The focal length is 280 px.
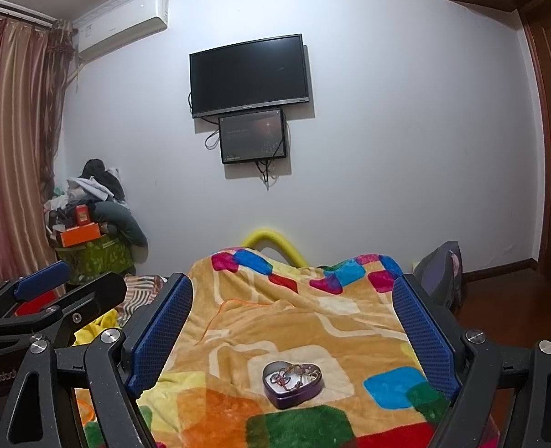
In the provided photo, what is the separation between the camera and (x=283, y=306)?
2.339 feet

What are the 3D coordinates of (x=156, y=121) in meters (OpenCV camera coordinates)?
(-0.824, -0.683, 1.713)

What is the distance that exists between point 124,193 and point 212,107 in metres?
0.926

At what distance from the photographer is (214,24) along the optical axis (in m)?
1.502

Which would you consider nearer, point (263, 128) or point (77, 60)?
point (263, 128)

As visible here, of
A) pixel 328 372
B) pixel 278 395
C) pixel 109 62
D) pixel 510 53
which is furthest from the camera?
pixel 109 62

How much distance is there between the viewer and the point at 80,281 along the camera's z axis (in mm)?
1563

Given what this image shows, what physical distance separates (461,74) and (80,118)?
112.77 inches

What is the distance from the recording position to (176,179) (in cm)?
178.3

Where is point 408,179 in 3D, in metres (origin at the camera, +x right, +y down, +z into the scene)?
(0.808, -0.265, 1.559)

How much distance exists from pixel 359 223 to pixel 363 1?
1.461 metres

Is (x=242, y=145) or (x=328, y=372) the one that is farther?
(x=242, y=145)

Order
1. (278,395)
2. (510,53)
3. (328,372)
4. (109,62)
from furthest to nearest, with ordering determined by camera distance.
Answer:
1. (109,62)
2. (510,53)
3. (328,372)
4. (278,395)

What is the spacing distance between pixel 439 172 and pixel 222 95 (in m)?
1.417

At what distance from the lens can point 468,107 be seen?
4.533 feet

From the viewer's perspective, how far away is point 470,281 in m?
1.654

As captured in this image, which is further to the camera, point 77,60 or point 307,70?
point 77,60

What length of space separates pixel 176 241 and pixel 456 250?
5.902 feet

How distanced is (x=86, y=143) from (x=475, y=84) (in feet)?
9.519

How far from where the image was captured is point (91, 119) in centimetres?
178.3

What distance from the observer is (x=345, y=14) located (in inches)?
54.01

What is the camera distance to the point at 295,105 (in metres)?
1.565

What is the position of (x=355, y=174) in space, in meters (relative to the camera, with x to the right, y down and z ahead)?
(0.471, -0.288, 1.607)
